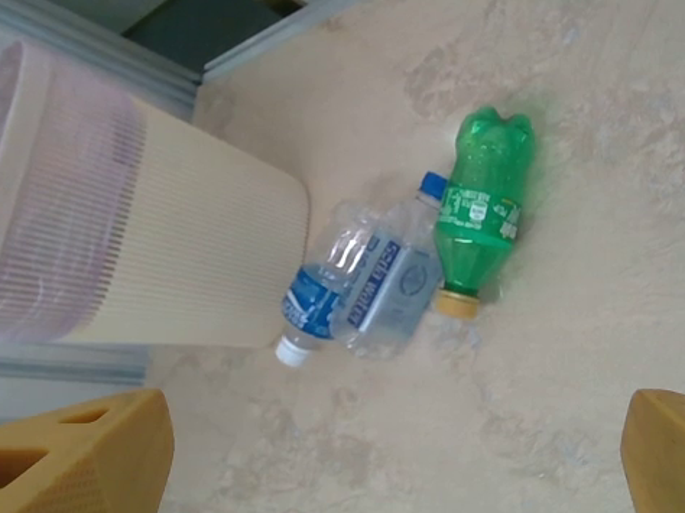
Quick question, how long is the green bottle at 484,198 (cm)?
Around 15.2 centimeters.

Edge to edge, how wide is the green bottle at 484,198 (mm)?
Around 58 millimeters.

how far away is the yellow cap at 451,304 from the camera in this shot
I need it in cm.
Around 42.0 centimeters.

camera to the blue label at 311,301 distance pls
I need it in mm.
Around 503 millimeters.

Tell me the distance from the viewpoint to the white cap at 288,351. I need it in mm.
Around 528 millimeters.

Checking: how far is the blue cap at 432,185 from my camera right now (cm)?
Around 46.9 centimeters.

